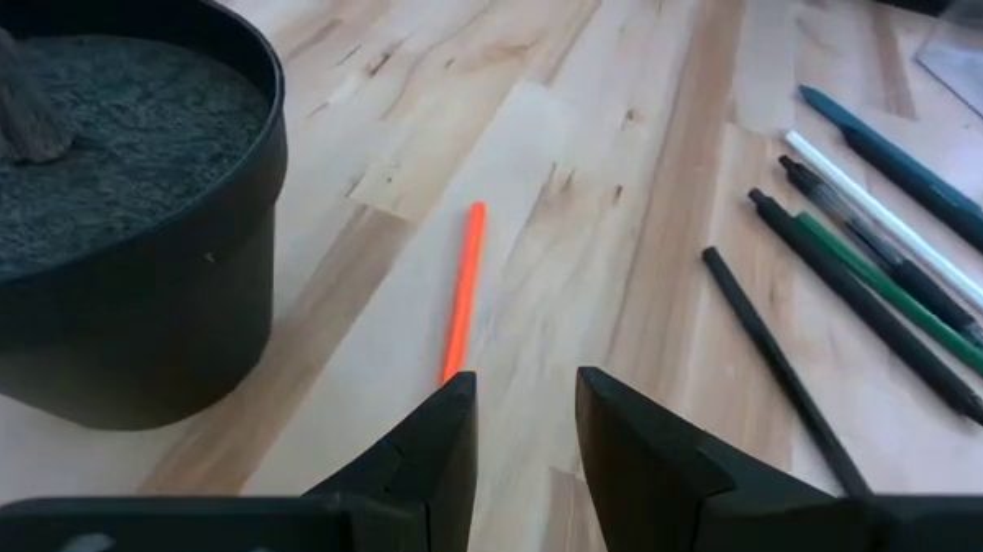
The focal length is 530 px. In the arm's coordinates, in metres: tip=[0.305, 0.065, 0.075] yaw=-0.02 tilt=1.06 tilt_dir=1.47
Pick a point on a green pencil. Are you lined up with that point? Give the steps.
Green pencil: at (955, 344)
Going straight down, the gripper lands at: (470, 523)
Offset right in the image ≈ 0.223 m
Offset up in the image ≈ 0.085 m
Image right, in the arm's axes = (cos(yaw), sin(yaw)) = (cos(-0.02), sin(-0.02)) = (1.000, -0.020)
Image up, in the arm's axes = (-sin(yaw), cos(yaw)) = (0.020, 1.000)
Move = offset right × image right + offset up × image up = 0.223 × (1.000, -0.020) + 0.085 × (0.020, 1.000) = (0.225, 0.081) m
Target = tip + move = (0.305, 0.065) + (0.225, 0.081) = (0.530, 0.146) m
Length of the move = √(0.225² + 0.081²) = 0.239 m
Lined up (within 0.02 m)? 0.239 ≥ 0.02, so no
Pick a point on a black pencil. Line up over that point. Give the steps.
Black pencil: at (839, 461)
Going straight down, the gripper lands at: (470, 523)
Offset right in the image ≈ 0.140 m
Offset up in the image ≈ 0.027 m
Image right, in the arm's axes = (cos(yaw), sin(yaw)) = (cos(-0.02), sin(-0.02)) = (1.000, -0.020)
Image up, in the arm's axes = (-sin(yaw), cos(yaw)) = (0.020, 1.000)
Move = offset right × image right + offset up × image up = 0.140 × (1.000, -0.020) + 0.027 × (0.020, 1.000) = (0.141, 0.024) m
Target = tip + move = (0.305, 0.065) + (0.141, 0.024) = (0.446, 0.089) m
Length of the move = √(0.141² + 0.024²) = 0.143 m
Lined up already (within 0.02 m)? 0.143 ≥ 0.02, so no
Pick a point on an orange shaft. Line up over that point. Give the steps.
Orange shaft: at (475, 221)
Going straight down, the gripper lands at: (470, 523)
Offset right in the image ≈ 0.000 m
Offset up in the image ≈ 0.133 m
Image right, in the arm's axes = (cos(yaw), sin(yaw)) = (cos(-0.02), sin(-0.02)) = (1.000, -0.020)
Image up, in the arm's axes = (-sin(yaw), cos(yaw)) = (0.020, 1.000)
Move = offset right × image right + offset up × image up = 0.000 × (1.000, -0.020) + 0.133 × (0.020, 1.000) = (0.003, 0.133) m
Target = tip + move = (0.305, 0.065) + (0.003, 0.133) = (0.308, 0.198) m
Length of the move = √(0.003² + 0.133²) = 0.133 m
Lined up already (within 0.02 m)? 0.133 ≥ 0.02, so no
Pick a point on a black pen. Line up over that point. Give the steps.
Black pen: at (893, 262)
Going straight down, the gripper lands at: (470, 523)
Offset right in the image ≈ 0.213 m
Offset up in the image ≈ 0.131 m
Image right, in the arm's axes = (cos(yaw), sin(yaw)) = (cos(-0.02), sin(-0.02)) = (1.000, -0.020)
Image up, in the arm's axes = (-sin(yaw), cos(yaw)) = (0.020, 1.000)
Move = offset right × image right + offset up × image up = 0.213 × (1.000, -0.020) + 0.131 × (0.020, 1.000) = (0.216, 0.127) m
Target = tip + move = (0.305, 0.065) + (0.216, 0.127) = (0.521, 0.192) m
Length of the move = √(0.216² + 0.127²) = 0.251 m
Lined up already (within 0.02 m)? 0.251 ≥ 0.02, so no
